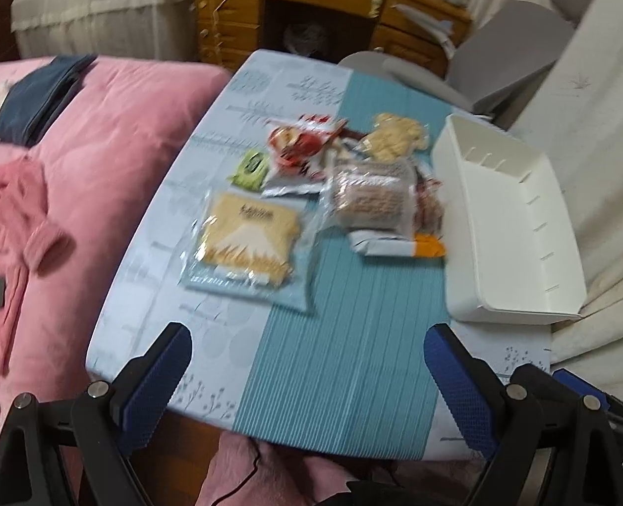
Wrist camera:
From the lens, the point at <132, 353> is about 0.29 m away.
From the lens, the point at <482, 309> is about 0.30 m away.
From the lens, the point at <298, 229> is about 0.37 m away.
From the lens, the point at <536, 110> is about 0.47 m away.
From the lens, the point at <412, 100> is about 0.54 m away.
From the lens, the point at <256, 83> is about 0.49 m away.
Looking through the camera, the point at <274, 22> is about 1.16 m away.
